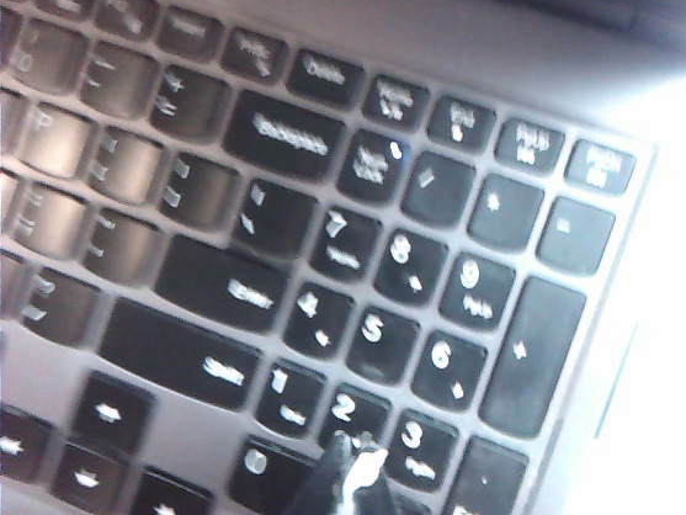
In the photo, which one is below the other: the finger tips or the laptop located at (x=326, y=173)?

the finger tips

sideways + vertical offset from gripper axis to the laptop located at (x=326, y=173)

left 9 mm, up 24 mm

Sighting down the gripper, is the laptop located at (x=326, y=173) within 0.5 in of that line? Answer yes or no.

no

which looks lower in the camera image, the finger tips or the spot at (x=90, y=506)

the spot at (x=90, y=506)

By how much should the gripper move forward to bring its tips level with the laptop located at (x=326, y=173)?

51 mm

